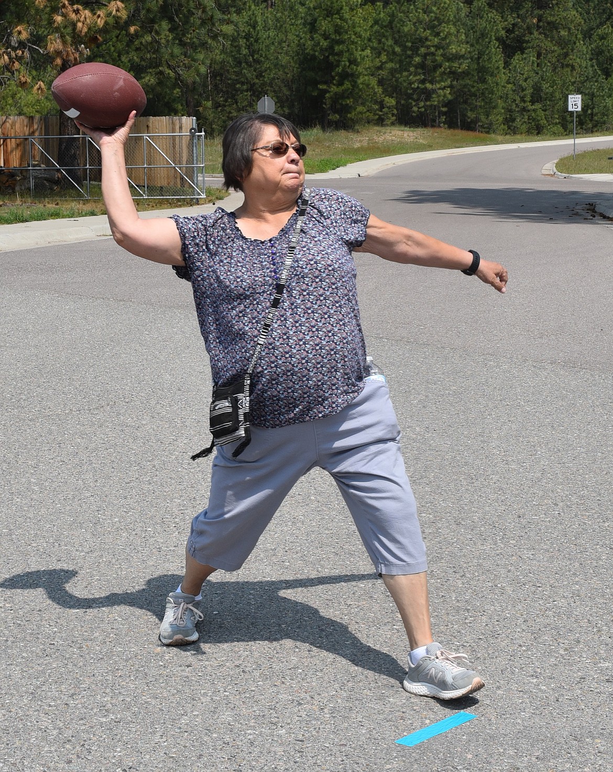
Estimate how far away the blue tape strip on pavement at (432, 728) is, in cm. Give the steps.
Edge pixels: (402, 744), (471, 713)
Actual span: about 21.7 cm
Span in the image = sqrt((471 - 402)^2 + (744 - 713)^2) = 76 px
Focal length: about 1000 px
Depth = focal length * actual span / span in the image = 1000 * 21.7 / 76 = 285.5 cm
